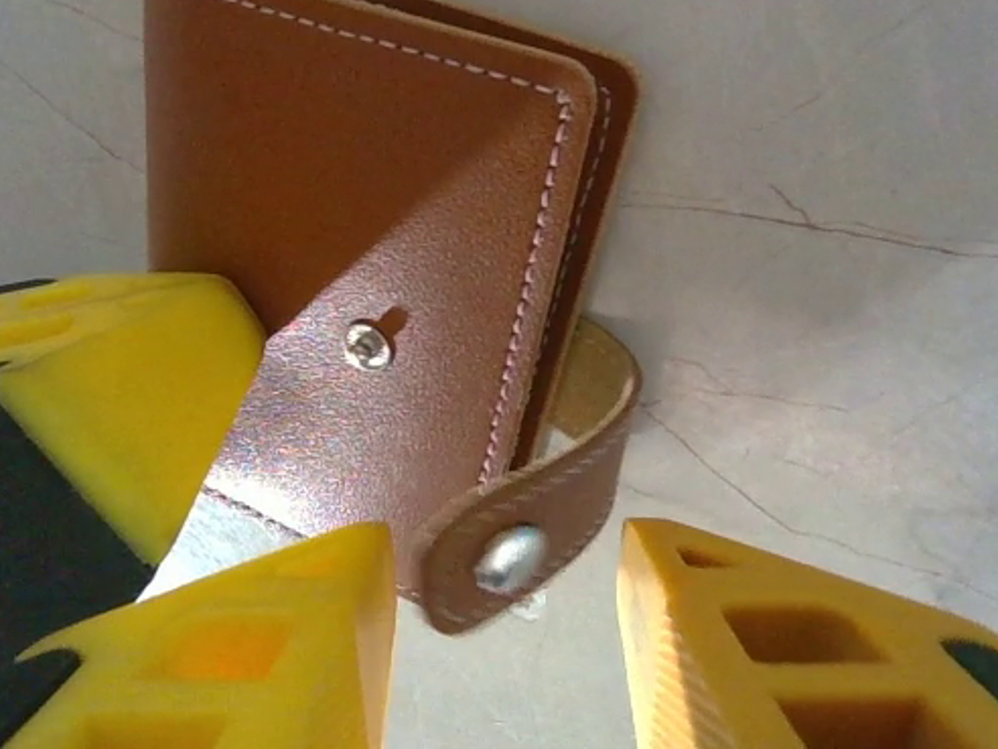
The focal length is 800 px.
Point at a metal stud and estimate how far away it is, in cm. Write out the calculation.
Pixel: (508, 567)
Edges: (493, 592), (529, 527)
Size in the image = √((529 − 493)² + (592 − 527)²) = 74 px
Actual size ≈ 1.0 cm
Distance from the camera = focal length × actual size ÷ size in the image = 800 × 1.0 ÷ 74 = 10.8 cm
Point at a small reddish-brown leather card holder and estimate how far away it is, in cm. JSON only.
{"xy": [386, 159], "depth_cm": 10.9}
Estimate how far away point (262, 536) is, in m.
0.179
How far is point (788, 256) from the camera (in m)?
0.112
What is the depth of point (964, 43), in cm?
9.5
